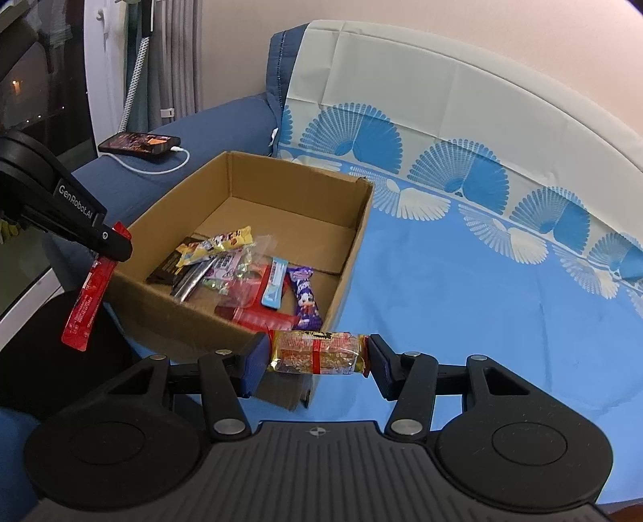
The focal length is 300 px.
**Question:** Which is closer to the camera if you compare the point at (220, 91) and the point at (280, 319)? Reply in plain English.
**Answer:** Should be the point at (280, 319).

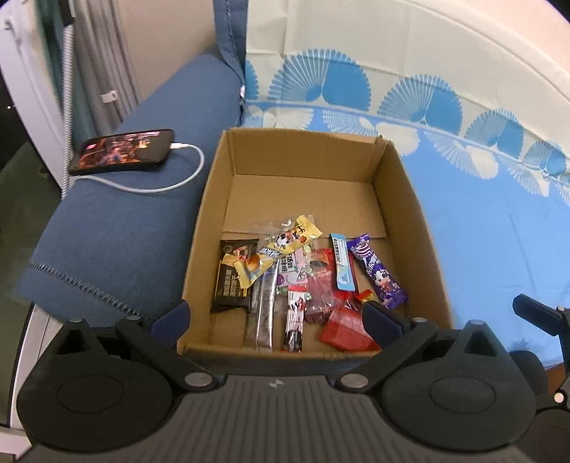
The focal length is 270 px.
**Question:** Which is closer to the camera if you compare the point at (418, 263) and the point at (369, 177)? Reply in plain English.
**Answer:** Should be the point at (418, 263).

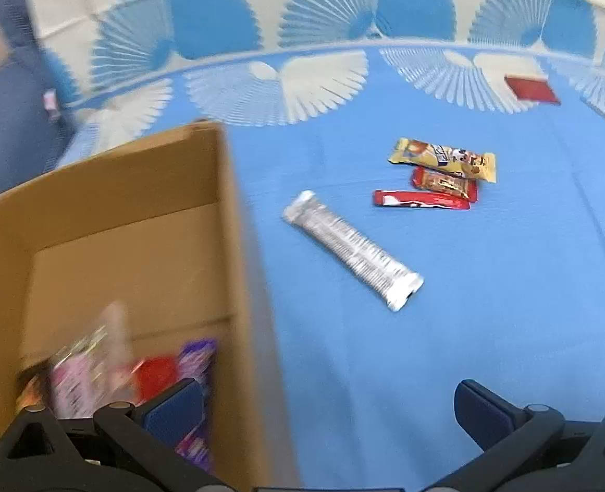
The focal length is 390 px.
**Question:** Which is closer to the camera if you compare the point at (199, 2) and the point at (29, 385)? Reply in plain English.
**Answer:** Should be the point at (29, 385).

